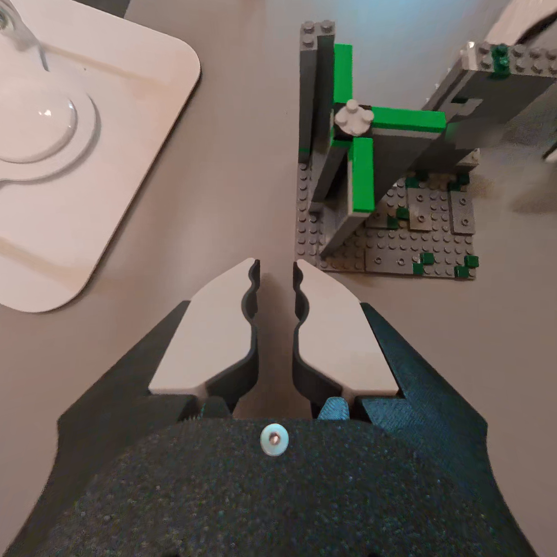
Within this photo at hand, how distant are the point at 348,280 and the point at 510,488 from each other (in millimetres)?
160

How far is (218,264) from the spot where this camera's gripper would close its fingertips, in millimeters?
43

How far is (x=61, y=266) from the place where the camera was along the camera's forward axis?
0.15 meters

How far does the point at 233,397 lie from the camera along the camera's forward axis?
0.235ft

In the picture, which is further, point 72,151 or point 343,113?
point 72,151

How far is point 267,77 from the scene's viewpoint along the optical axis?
190mm

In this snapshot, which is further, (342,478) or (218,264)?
(218,264)

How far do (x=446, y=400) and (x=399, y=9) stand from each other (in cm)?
32.1

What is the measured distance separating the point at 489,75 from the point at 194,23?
0.733 ft

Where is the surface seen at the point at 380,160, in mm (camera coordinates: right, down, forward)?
(53, -61, 121)

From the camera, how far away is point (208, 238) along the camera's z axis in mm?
162

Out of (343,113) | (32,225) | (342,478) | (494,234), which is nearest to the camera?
(342,478)

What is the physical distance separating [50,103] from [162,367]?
213 millimetres

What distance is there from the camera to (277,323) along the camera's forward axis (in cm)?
15.4

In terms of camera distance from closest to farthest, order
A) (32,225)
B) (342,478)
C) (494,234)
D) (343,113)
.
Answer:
(342,478) → (343,113) → (32,225) → (494,234)

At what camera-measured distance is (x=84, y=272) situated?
0.488ft

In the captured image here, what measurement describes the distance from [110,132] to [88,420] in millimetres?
195

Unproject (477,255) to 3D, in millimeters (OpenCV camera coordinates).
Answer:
(146, -17, 172)

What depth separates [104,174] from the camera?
0.531ft

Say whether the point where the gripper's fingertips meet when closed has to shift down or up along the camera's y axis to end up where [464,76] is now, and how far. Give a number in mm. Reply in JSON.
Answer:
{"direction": "up", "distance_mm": 86}

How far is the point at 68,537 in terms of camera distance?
0.04m

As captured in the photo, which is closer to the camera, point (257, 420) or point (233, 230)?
point (257, 420)

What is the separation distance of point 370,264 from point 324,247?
3.8 centimetres

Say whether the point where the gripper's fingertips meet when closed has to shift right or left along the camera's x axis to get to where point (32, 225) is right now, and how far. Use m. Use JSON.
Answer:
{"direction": "left", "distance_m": 0.159}

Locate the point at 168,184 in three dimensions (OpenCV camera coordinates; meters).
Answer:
(-0.079, -0.068, 0.168)

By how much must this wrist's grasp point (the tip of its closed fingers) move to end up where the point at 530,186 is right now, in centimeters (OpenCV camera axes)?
(20.1, -6.3, 4.1)

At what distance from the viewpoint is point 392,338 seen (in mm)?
79
